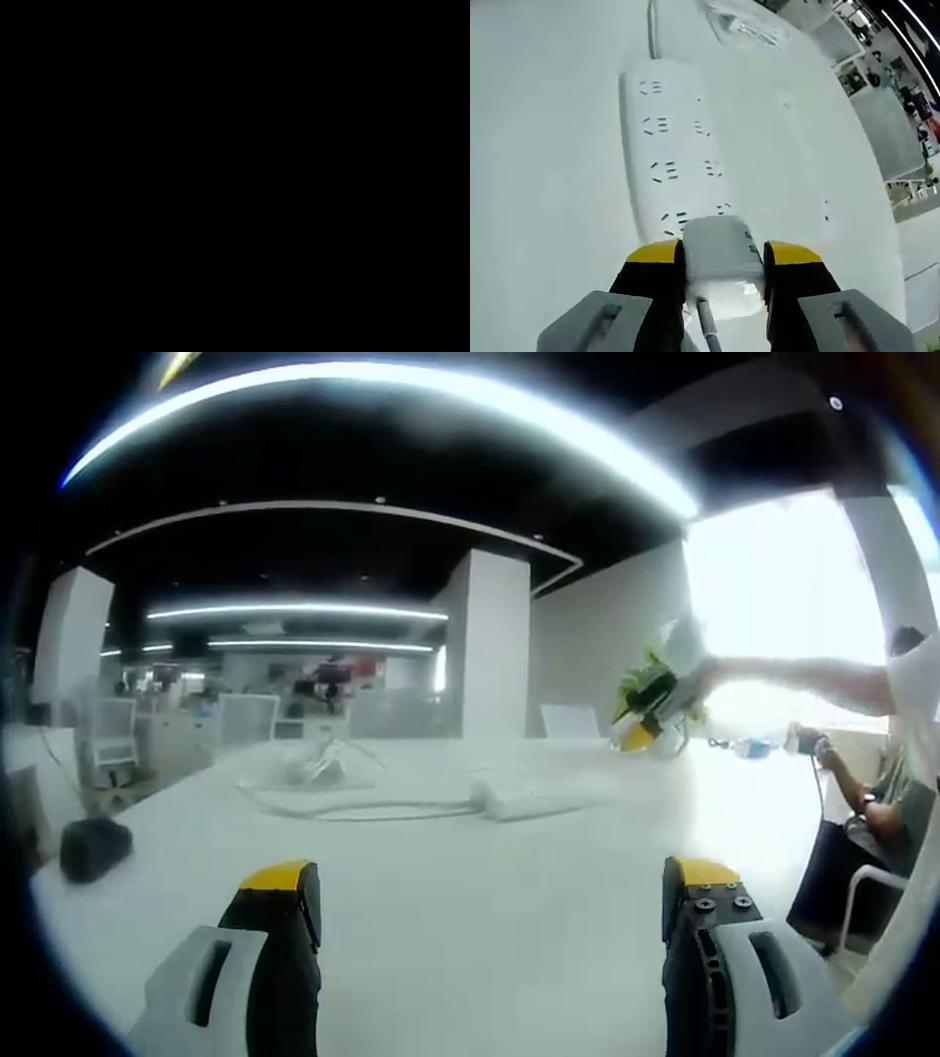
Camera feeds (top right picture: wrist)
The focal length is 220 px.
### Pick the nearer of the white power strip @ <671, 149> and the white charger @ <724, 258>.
the white charger

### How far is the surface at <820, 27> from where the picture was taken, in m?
1.316 m

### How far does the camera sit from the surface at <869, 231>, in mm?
461 mm

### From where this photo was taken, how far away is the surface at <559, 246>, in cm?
15.1 cm

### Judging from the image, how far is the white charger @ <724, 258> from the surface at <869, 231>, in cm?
56.6 cm

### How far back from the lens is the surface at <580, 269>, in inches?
6.1 in

